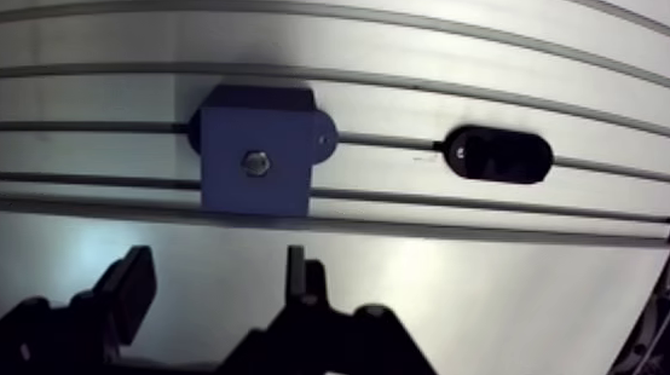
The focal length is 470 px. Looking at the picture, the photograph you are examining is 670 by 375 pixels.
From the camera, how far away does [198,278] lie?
40.6 cm

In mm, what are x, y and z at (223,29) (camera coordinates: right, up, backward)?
(-82, 120, -328)

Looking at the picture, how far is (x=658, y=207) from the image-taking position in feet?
1.41

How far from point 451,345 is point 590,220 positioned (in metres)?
0.20

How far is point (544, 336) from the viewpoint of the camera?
47.6 centimetres

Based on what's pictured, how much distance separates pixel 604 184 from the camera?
411mm

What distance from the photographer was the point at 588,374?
0.52 meters

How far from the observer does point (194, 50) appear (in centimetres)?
33.2

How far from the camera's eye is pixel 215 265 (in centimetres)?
40.1

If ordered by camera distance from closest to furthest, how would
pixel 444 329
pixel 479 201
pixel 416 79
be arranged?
pixel 416 79 → pixel 479 201 → pixel 444 329

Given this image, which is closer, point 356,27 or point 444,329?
point 356,27

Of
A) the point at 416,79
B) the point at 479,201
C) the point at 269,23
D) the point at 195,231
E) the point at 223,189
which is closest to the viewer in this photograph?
the point at 223,189

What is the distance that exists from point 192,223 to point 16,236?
187 millimetres

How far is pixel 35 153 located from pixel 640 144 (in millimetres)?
580

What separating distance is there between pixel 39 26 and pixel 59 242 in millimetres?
200

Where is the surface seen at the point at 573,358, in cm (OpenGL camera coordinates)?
(30.5, -20.9, -49.8)

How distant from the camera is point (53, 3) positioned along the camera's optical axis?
0.30 m

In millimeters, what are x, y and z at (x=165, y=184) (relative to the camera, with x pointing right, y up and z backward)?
(-146, 4, -381)

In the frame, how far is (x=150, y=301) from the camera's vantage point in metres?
0.16

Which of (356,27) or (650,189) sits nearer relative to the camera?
(356,27)

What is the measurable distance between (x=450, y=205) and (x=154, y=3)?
0.30 m

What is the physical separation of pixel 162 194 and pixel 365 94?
0.19m

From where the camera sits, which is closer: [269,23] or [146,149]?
[269,23]
